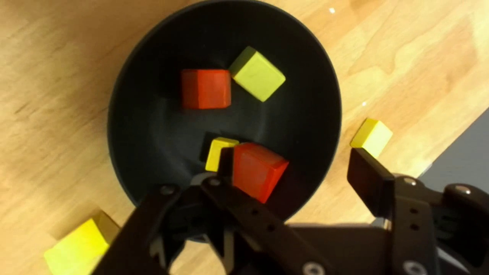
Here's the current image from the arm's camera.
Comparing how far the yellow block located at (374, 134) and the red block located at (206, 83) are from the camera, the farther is the yellow block.
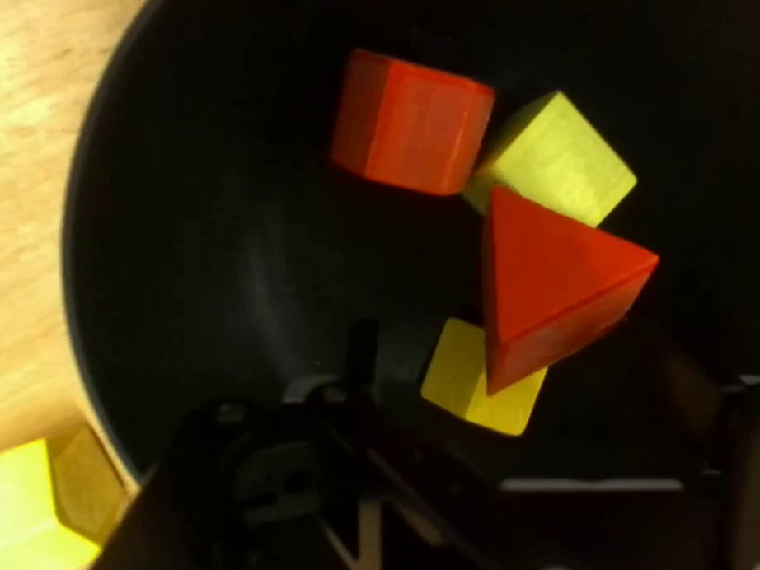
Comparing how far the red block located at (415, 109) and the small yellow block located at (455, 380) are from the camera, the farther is the small yellow block.
